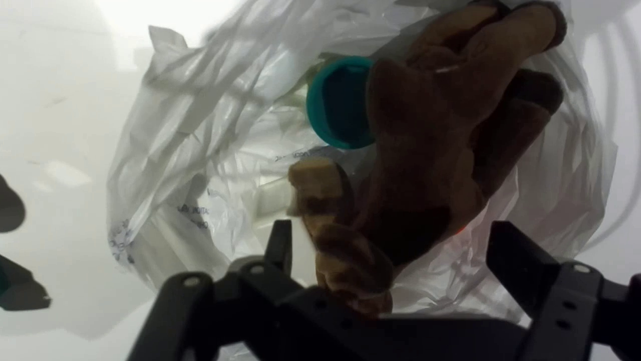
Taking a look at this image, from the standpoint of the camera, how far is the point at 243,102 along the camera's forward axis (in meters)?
0.223

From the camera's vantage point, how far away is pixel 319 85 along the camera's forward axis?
0.194 metres

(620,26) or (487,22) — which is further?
(620,26)

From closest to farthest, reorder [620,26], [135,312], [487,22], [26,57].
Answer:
[487,22] → [26,57] → [620,26] → [135,312]

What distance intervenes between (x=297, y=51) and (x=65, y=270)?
254 millimetres

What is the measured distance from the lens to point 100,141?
25.1 cm

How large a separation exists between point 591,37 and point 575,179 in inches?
3.88

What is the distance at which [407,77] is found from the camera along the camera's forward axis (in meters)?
0.162

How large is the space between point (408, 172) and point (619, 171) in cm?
24.8

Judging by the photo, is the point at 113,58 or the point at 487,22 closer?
the point at 487,22

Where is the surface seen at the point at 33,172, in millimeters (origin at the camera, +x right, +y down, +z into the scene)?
(-200, -7, 255)

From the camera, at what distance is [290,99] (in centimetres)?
24.2

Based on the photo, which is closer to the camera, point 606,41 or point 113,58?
point 113,58

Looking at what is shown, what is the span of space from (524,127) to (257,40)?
0.152m

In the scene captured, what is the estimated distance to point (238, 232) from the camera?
0.281 m

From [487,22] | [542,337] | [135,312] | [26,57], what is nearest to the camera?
[542,337]

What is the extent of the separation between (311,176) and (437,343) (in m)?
0.146

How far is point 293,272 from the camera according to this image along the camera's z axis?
0.985ft

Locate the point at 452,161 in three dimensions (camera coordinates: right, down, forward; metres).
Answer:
(0.062, -0.010, 0.174)

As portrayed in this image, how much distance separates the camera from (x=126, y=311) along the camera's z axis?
12.66 inches

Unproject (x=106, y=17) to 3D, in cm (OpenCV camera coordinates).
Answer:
(-12.7, -9.8, 21.7)

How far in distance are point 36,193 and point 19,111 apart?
0.061 metres

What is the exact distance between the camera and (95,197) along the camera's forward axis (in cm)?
26.9
